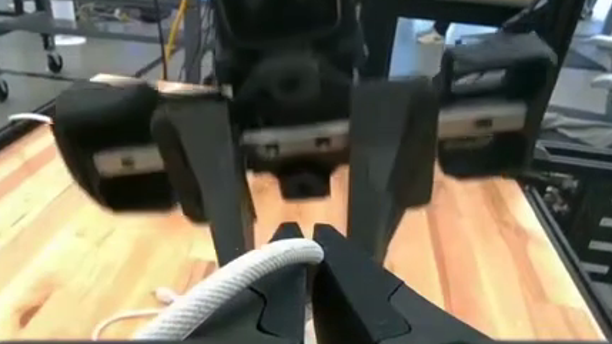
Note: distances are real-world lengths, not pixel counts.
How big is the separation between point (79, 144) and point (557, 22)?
0.643 metres

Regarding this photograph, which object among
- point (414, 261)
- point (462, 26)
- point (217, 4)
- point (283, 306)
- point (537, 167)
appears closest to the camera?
point (283, 306)

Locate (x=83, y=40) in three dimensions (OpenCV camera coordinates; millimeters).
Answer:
(-1771, -1045, 3518)

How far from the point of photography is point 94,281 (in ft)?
1.413

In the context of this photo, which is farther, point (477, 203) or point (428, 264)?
point (477, 203)

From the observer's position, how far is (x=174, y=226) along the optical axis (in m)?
0.522

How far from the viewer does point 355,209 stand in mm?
154

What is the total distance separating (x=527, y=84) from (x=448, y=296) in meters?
0.336

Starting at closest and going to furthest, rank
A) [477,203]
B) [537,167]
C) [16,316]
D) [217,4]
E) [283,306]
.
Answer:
[283,306] < [217,4] < [16,316] < [477,203] < [537,167]

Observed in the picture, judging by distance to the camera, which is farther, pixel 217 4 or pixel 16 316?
pixel 16 316

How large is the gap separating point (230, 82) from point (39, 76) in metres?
3.284

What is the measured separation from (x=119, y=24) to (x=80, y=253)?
119.74 inches

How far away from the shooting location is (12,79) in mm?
2862

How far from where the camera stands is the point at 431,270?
0.502 metres

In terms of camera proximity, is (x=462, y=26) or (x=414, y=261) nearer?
(x=414, y=261)

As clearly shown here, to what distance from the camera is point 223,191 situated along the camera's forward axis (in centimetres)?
16.2

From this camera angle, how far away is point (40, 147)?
642mm

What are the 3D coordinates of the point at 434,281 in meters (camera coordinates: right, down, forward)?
(0.130, 0.112, 0.487)

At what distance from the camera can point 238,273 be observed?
74mm

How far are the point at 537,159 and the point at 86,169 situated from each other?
68.4 cm

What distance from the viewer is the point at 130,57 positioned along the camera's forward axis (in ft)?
10.805

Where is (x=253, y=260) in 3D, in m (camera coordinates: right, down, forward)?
(-0.009, 0.015, 0.077)

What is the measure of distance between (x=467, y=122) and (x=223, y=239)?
108 millimetres
